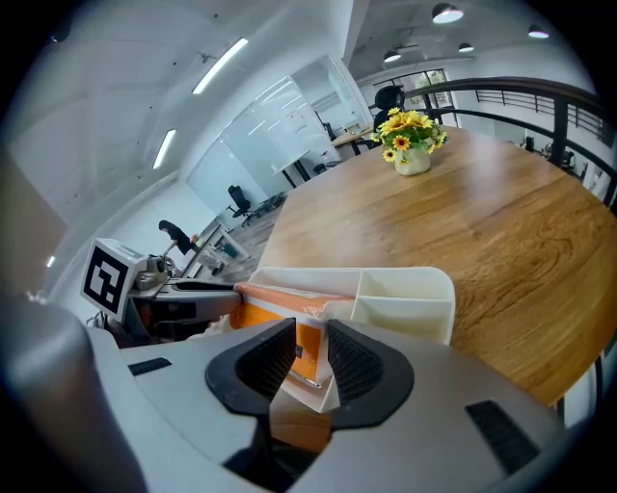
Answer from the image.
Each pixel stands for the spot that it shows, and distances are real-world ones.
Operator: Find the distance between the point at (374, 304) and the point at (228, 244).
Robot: 3.11 m
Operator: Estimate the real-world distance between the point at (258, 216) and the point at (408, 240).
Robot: 4.13 m
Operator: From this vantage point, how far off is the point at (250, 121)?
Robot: 2.53 m
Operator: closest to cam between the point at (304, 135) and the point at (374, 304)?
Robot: the point at (374, 304)
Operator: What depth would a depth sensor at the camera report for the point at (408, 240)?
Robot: 0.23 m
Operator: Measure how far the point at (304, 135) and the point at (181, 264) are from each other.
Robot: 3.29 m
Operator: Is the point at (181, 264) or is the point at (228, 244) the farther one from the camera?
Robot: the point at (228, 244)
